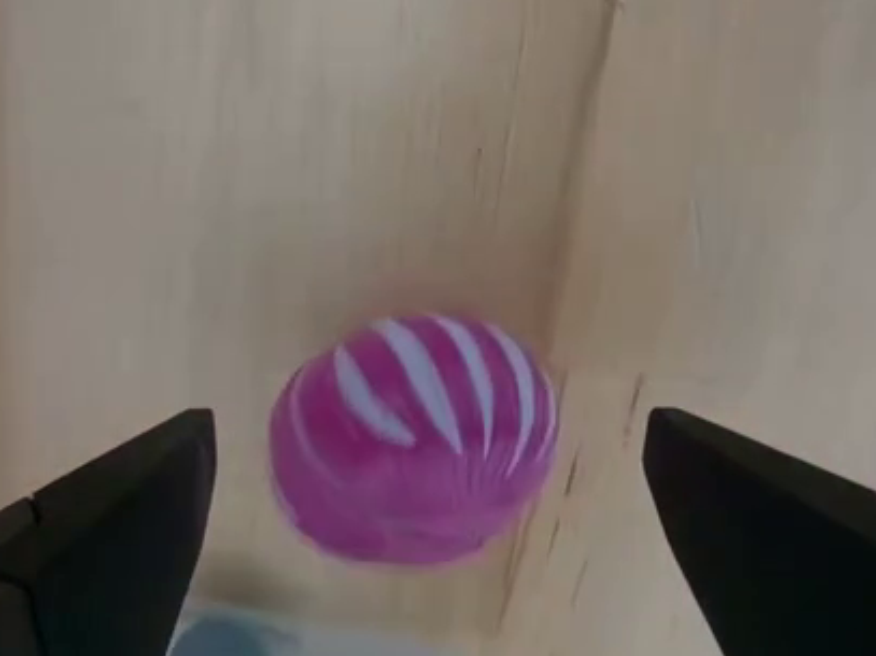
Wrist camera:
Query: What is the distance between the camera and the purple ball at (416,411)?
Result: 4.5 in
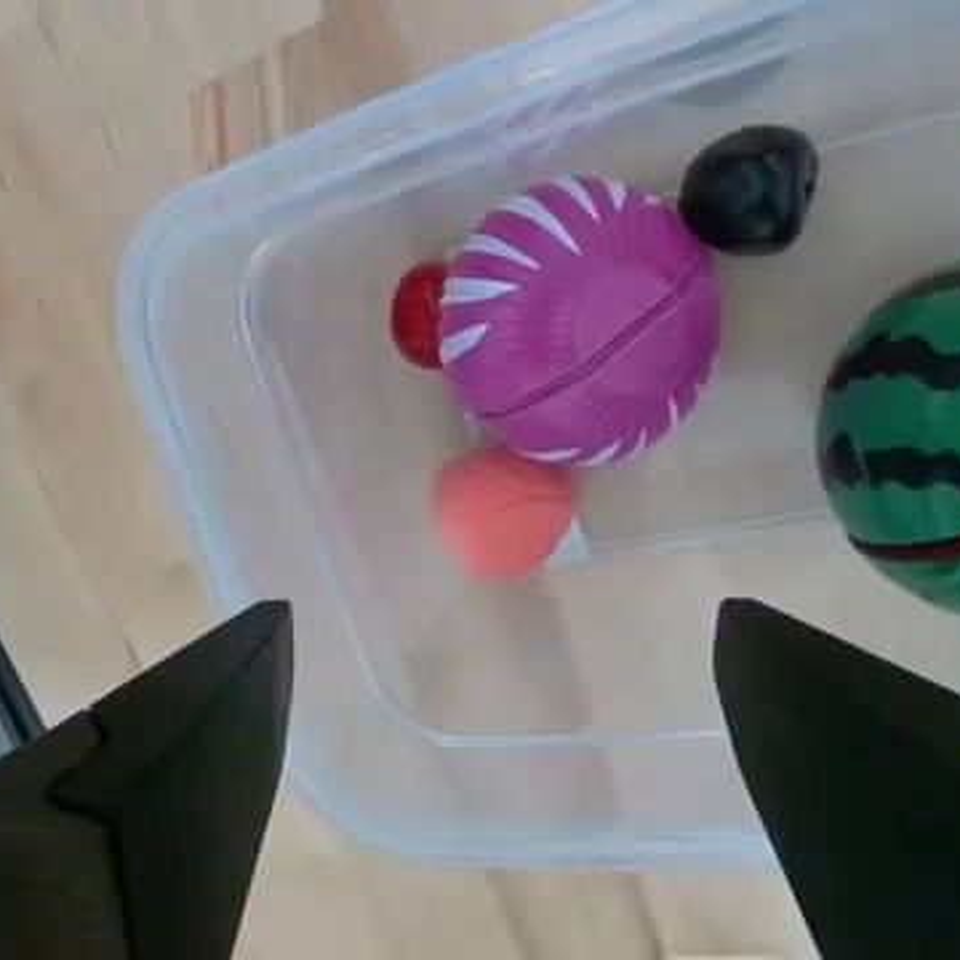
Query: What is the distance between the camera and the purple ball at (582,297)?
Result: 6.1 in
